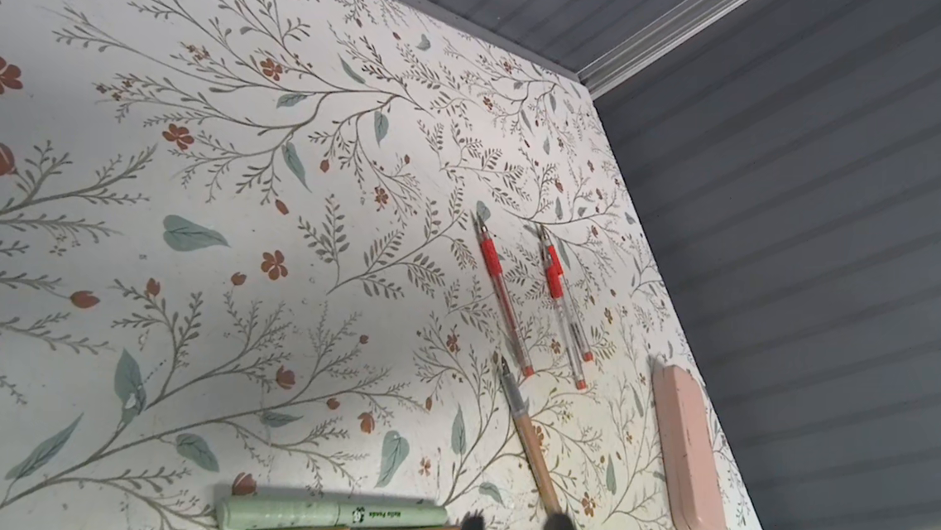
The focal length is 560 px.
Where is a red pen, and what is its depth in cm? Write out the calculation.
Pixel: (487, 243)
Edges: (477, 215), (528, 376)
Apparent size = √((528 − 477)² + (376 − 215)²) = 169 px
Real size ≈ 13.5 cm
Depth = focal length × real size ÷ apparent size = 560 × 13.5 ÷ 169 = 44.7 cm
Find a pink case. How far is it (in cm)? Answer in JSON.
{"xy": [679, 398], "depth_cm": 62.0}
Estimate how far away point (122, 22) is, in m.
0.299
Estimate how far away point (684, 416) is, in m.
0.608
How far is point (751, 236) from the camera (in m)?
0.798
